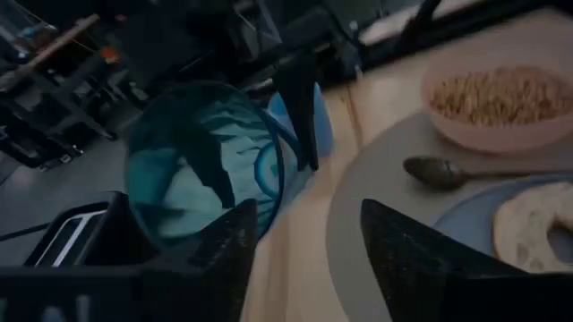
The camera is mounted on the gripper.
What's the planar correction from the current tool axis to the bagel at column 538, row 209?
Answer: Right by 8.4 inches, then down by 2.8 inches
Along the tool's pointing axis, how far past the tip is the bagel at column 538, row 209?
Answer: 5.2 inches
